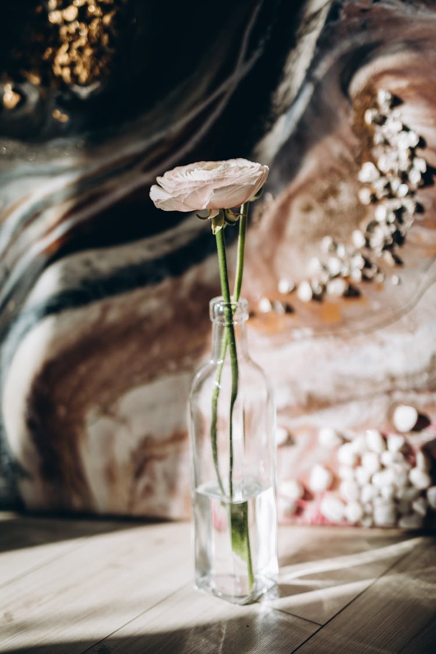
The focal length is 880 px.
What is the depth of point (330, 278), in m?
0.692
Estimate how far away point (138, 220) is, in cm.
73.2
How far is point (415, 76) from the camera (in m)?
0.649
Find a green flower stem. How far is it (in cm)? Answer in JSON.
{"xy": [229, 341], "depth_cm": 58.4}
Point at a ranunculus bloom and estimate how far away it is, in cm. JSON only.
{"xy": [208, 185], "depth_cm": 53.1}
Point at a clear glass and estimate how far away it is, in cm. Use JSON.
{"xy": [234, 467], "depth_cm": 62.0}
